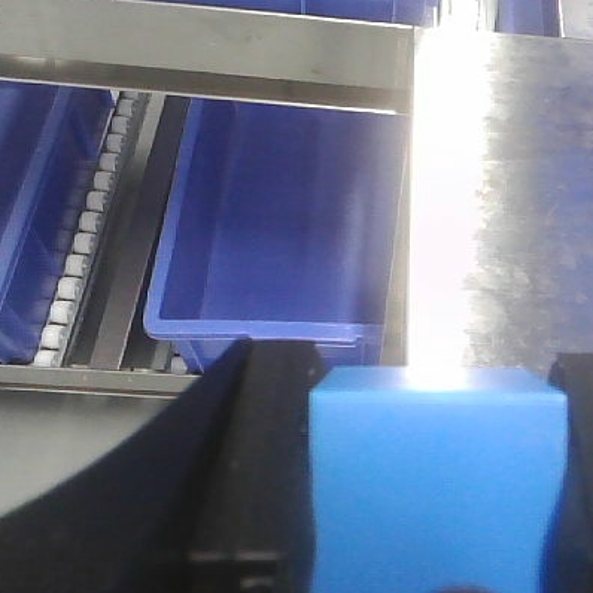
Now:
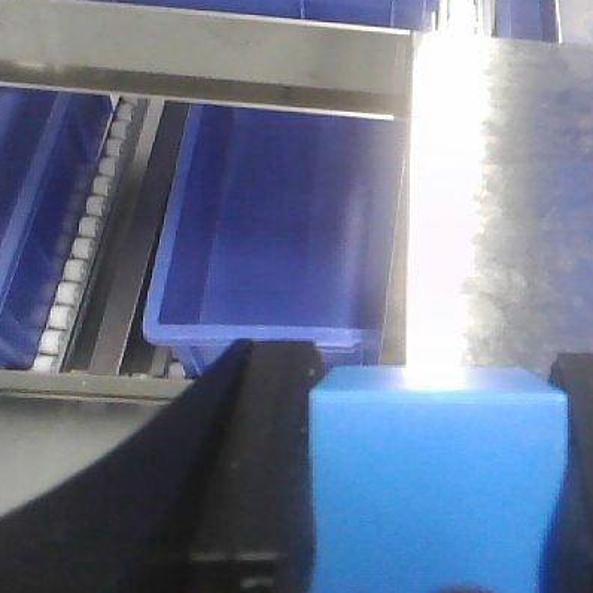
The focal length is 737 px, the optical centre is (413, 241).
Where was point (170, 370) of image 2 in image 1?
[172, 364]
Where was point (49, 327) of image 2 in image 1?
[50, 321]
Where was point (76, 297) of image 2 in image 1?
[77, 292]
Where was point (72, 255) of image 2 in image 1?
[73, 250]
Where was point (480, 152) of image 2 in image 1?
[482, 148]
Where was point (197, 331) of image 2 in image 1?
[198, 326]
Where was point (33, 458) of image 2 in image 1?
[34, 453]
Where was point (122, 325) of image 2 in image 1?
[123, 320]
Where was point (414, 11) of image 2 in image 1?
[416, 6]
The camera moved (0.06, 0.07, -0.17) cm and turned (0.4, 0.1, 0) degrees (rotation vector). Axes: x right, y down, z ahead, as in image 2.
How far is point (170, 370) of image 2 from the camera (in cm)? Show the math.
In image 1: (172, 364)
Lens distortion: small
Without the rotation = (172, 364) rotated by (-0.4, -0.1, 0) degrees = (170, 369)
Disparity in y = 369 - 370 = -1 px, too small to triangulate
Depth by eye: about 103.6 cm
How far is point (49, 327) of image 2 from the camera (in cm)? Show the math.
In image 1: (50, 321)
Lens distortion: small
Without the rotation = (50, 321) rotated by (-0.4, -0.1, 0) degrees = (48, 326)
Disparity in x = 48 - 49 = -1 px, too small to triangulate
Depth by eye: about 102.1 cm
